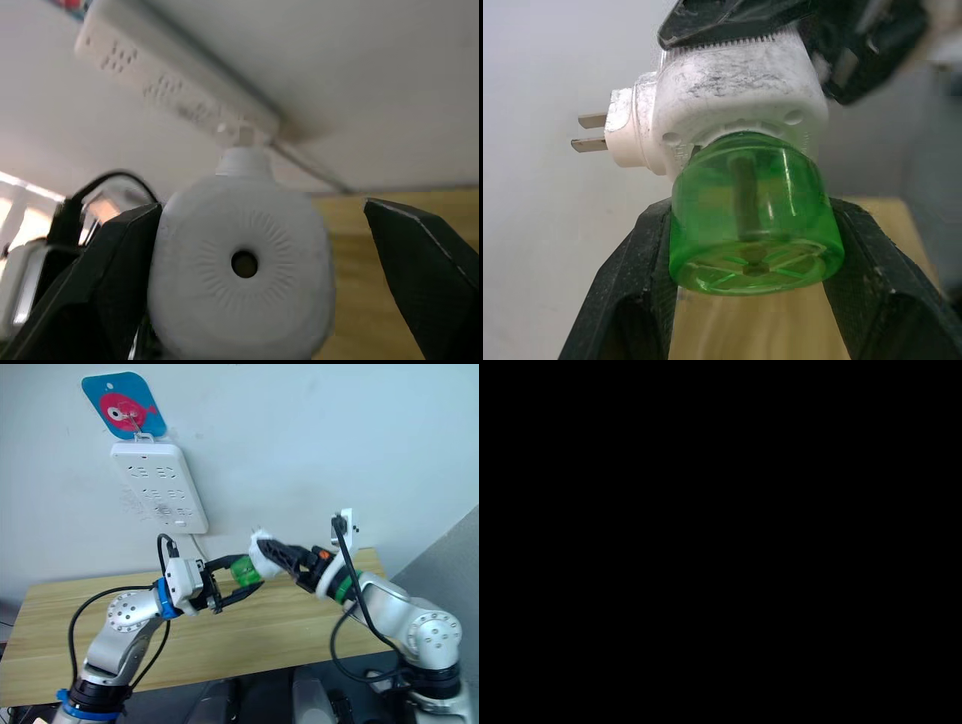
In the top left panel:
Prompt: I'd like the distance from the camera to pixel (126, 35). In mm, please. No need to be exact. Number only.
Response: 209

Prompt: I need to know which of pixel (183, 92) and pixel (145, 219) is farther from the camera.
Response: pixel (183, 92)

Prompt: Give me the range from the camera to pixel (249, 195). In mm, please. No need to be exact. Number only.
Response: 82

